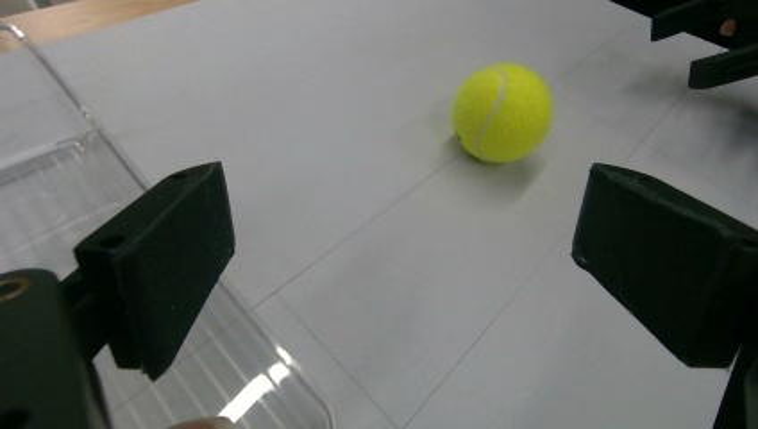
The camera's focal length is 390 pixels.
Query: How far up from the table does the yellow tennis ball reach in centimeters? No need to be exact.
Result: 6 cm
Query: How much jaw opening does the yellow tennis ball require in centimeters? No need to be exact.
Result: 6 cm
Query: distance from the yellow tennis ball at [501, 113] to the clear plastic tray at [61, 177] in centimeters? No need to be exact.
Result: 27 cm
